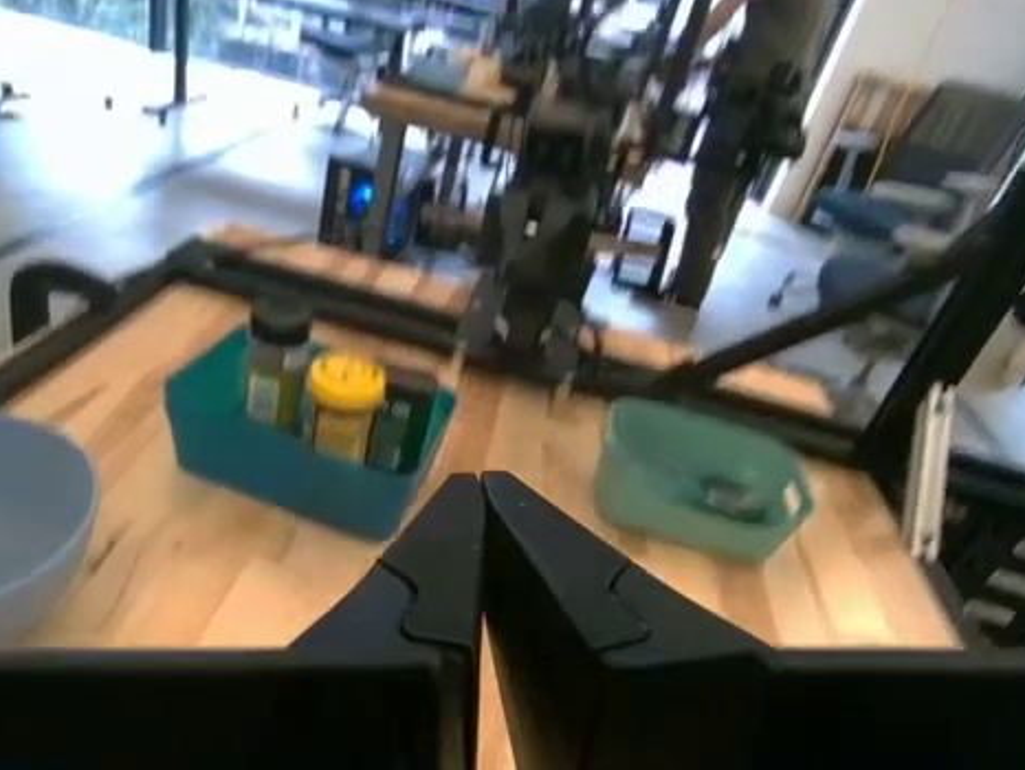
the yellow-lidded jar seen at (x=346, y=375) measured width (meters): 0.040
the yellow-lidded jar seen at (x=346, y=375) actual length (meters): 0.065
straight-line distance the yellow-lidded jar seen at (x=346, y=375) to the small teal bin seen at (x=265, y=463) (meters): 0.085
